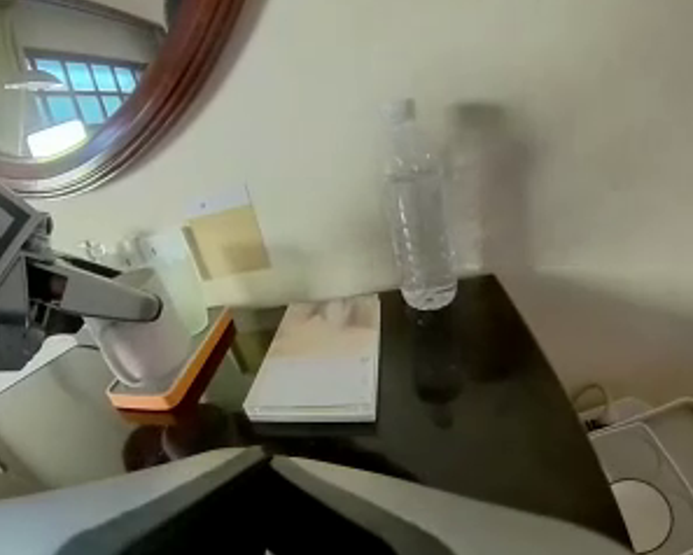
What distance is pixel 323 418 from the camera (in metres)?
0.281

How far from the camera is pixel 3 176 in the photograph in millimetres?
412

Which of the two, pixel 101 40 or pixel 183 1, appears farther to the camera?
pixel 101 40

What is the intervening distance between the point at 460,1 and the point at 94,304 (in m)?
0.469

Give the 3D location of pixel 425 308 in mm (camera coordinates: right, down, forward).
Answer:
(90, 36, 404)

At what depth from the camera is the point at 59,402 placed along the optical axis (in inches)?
13.73

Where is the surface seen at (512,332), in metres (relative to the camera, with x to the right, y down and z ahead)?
(0.163, 0.053, 0.340)

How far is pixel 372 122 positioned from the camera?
1.282 feet

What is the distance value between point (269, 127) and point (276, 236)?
0.467ft

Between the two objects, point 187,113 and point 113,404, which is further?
point 187,113

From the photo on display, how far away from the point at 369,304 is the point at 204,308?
8.38 inches

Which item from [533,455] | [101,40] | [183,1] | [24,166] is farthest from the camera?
[24,166]

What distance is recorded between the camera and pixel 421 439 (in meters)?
0.253

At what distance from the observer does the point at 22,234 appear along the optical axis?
0.182m

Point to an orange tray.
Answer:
[178,362]

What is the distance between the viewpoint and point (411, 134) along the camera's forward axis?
337 millimetres

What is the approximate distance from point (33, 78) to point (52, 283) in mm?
458

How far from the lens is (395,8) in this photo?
0.335 metres
